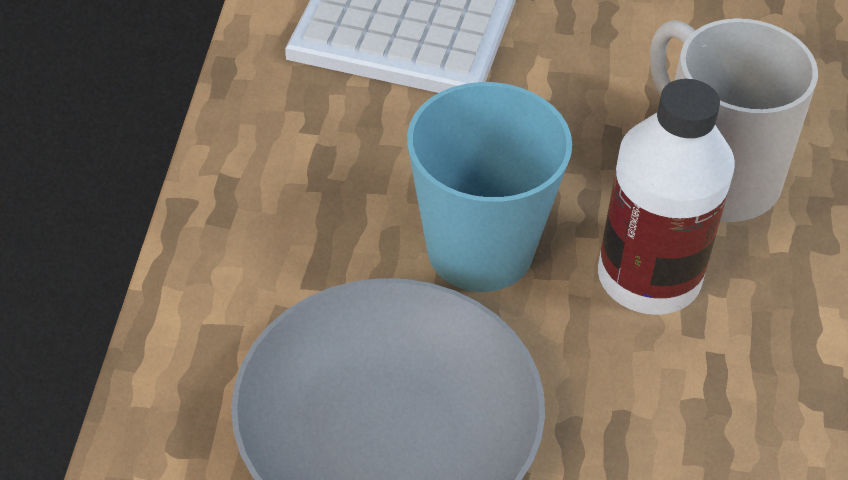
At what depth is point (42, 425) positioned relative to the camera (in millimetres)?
1607

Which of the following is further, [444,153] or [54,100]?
[54,100]

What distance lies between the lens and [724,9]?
0.984m

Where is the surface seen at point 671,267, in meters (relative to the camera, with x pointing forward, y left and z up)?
(0.782, -0.135, -0.015)

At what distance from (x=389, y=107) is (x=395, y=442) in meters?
0.251

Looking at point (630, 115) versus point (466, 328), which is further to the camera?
point (630, 115)

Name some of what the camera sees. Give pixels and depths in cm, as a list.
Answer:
- cup [486, 161]: 83.2 cm
- bowl [388, 389]: 77.3 cm

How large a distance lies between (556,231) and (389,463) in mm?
189

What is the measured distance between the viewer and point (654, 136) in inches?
29.05

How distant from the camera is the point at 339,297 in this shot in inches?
30.87

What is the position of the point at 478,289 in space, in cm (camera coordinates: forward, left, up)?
(82.0, -3.1, -2.8)

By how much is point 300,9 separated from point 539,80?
0.564 feet

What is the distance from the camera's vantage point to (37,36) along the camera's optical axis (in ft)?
6.607

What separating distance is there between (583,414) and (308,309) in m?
0.159

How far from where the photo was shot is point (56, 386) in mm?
1641

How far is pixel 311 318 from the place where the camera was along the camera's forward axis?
77.9cm

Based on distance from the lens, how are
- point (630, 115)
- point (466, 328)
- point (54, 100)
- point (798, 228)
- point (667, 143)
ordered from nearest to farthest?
point (667, 143) → point (466, 328) → point (798, 228) → point (630, 115) → point (54, 100)

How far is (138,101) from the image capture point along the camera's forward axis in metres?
1.937
